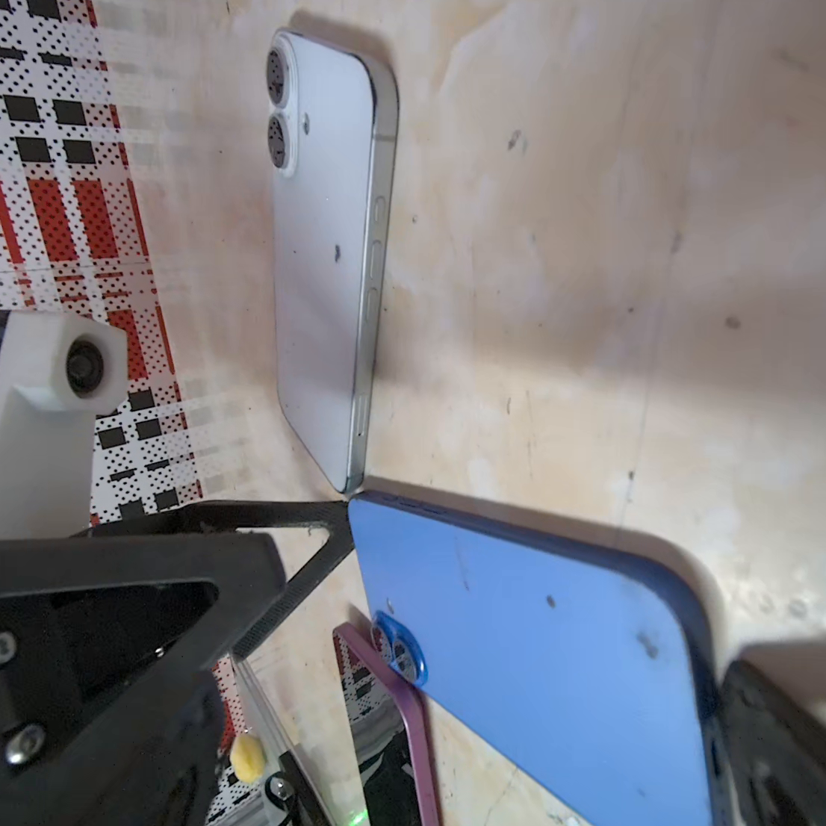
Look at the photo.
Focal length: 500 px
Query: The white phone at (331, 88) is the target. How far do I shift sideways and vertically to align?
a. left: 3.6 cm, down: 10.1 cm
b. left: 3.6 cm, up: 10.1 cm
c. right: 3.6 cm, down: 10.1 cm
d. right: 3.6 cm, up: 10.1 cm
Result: b
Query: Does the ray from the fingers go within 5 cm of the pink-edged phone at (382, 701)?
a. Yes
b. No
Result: b
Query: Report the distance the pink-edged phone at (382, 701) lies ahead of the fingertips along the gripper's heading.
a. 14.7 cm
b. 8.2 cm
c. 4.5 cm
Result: b
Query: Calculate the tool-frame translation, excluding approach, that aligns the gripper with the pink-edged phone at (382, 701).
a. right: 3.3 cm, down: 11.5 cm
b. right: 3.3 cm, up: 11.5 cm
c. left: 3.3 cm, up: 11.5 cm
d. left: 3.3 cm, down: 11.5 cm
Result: d
